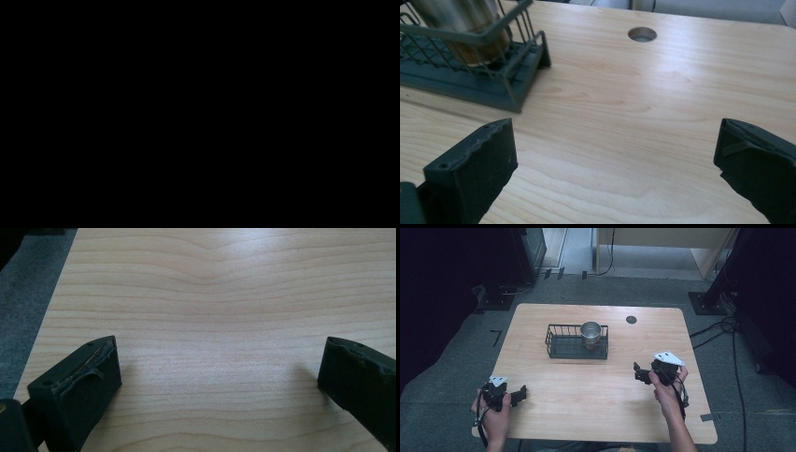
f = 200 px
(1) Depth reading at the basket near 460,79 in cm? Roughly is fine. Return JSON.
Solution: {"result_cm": 26}
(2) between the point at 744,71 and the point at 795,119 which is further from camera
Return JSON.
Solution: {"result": "point at 744,71"}
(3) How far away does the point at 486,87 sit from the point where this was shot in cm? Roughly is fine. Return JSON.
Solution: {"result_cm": 25}
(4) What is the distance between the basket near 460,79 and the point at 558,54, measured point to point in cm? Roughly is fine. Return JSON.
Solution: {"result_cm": 14}
